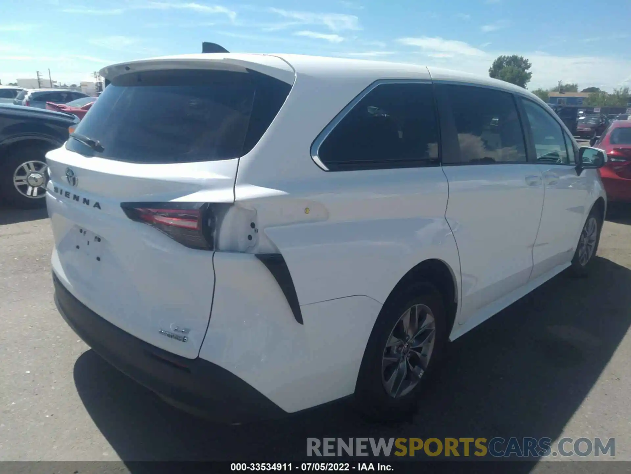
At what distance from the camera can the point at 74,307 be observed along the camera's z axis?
2654 mm

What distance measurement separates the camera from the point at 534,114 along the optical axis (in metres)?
4.31

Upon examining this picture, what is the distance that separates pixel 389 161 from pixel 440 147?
505mm

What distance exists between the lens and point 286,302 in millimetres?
2107

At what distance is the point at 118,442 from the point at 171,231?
1298 millimetres

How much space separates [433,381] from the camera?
3.38 m

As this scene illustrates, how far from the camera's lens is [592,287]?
17.4 ft

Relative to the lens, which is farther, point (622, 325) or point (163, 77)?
point (622, 325)

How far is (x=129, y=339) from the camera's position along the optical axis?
2.29 meters

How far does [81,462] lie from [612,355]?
364 cm

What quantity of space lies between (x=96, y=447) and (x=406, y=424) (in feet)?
5.43

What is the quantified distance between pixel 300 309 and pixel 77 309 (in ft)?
4.07

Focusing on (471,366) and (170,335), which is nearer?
(170,335)

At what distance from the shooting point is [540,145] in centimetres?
424

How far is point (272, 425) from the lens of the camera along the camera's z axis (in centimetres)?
288

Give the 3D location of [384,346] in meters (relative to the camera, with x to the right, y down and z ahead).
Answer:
(0.35, 0.56, 2.65)

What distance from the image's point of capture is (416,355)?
3029 millimetres

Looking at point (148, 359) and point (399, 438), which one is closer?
point (148, 359)

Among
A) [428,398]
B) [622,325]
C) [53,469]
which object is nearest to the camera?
[53,469]

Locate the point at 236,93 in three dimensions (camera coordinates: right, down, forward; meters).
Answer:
(-0.35, -0.64, 2.31)

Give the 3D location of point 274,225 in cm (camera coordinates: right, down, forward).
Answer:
(-16, -5, 209)

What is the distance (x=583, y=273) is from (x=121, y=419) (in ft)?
15.7

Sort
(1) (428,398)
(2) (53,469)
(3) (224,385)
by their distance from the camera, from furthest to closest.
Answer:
(1) (428,398)
(2) (53,469)
(3) (224,385)
